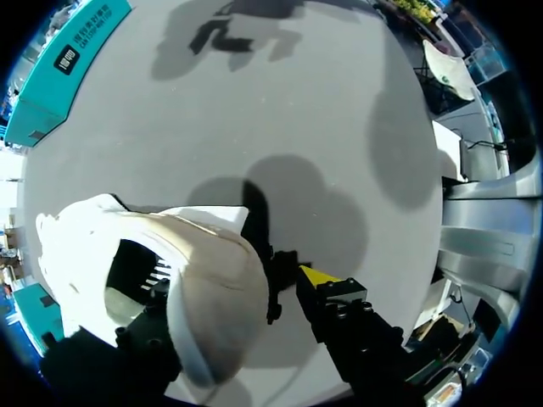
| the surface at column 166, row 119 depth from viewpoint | 14.8 centimetres |
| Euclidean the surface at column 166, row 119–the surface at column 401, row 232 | 28.1 centimetres |
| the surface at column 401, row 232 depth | 15.8 centimetres |
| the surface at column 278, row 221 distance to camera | 15.3 centimetres |
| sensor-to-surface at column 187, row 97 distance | 14.9 centimetres |
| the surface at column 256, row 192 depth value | 15.2 centimetres |
